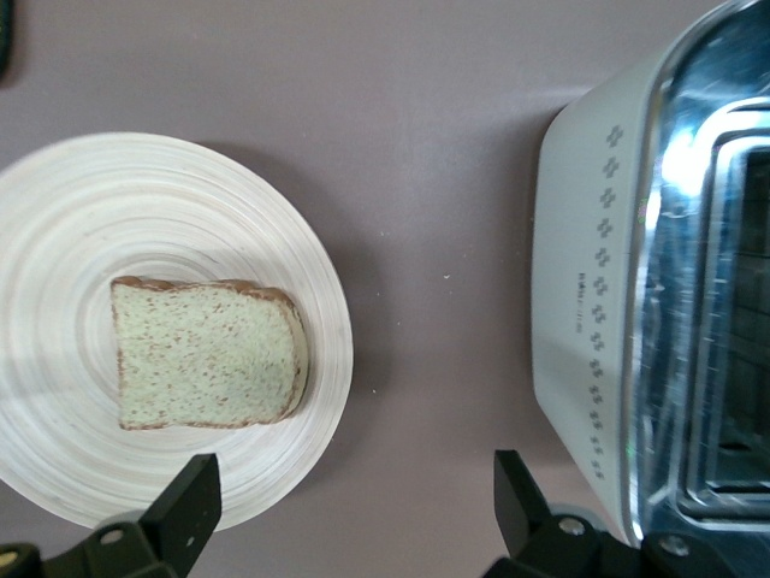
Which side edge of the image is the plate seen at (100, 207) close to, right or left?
Left.

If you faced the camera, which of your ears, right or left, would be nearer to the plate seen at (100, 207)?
Right.

